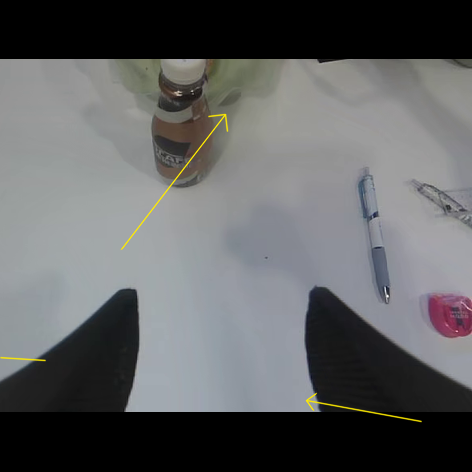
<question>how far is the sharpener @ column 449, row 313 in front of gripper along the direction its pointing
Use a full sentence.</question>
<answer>Along where the gripper points, the separation between its tips and the sharpener @ column 449, row 313 is 21.3 cm.</answer>
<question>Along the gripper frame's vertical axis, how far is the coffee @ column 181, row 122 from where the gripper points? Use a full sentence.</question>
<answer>The gripper's vertical error to the coffee @ column 181, row 122, expressed in its own frame, is 2.6 cm up.</answer>
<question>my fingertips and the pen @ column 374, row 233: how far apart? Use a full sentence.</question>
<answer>The distance separating the pen @ column 374, row 233 from the fingertips is 33.0 cm.</answer>
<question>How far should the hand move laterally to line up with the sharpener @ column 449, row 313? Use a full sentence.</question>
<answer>Measured left/right from the fingertips, the sharpener @ column 449, row 313 sits 21.5 cm to the right.</answer>
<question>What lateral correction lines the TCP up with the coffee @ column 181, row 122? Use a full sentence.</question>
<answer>The arm's lateral step to align the jaws with the coffee @ column 181, row 122 is 3.2 cm to the left.</answer>
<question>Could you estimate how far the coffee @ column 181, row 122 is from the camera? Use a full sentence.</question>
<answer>From the lens, the coffee @ column 181, row 122 is about 32.1 cm away.</answer>
